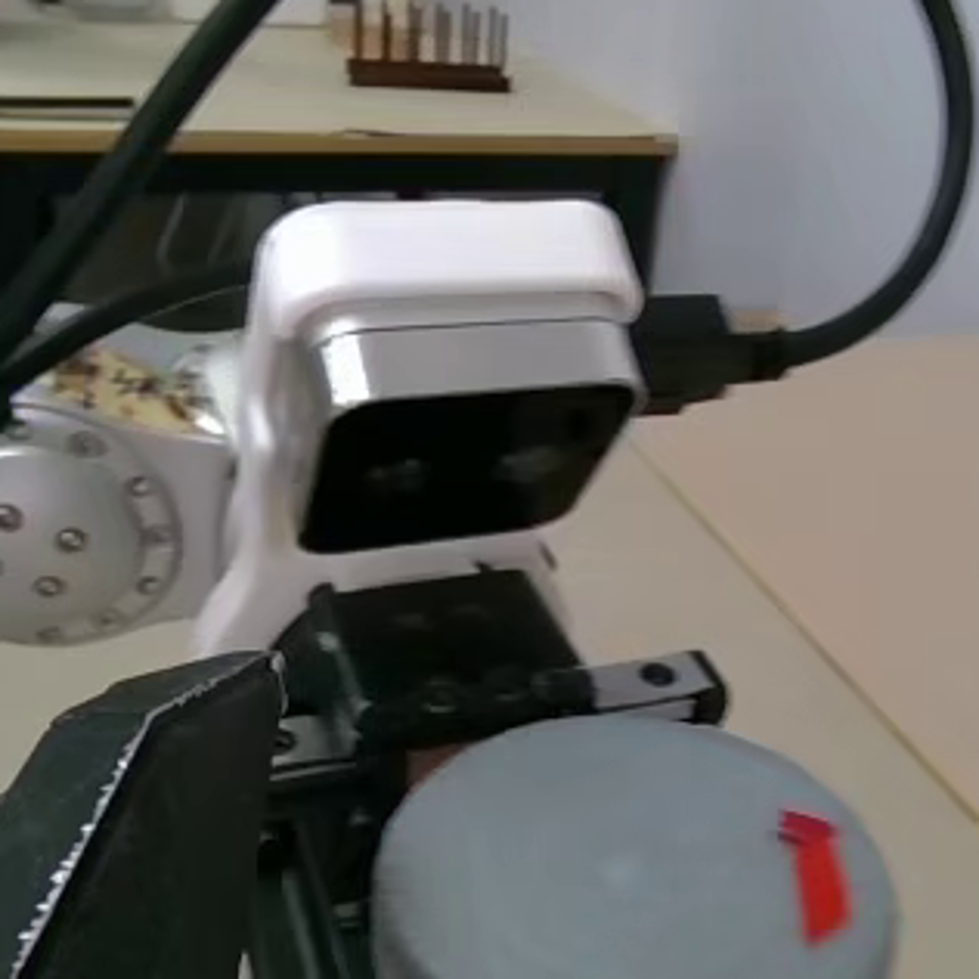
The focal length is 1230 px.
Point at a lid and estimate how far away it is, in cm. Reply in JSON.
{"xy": [627, 909], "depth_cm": 11.6}
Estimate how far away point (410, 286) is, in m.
0.145
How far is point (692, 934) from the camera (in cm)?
11.3
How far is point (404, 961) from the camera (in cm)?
11.3
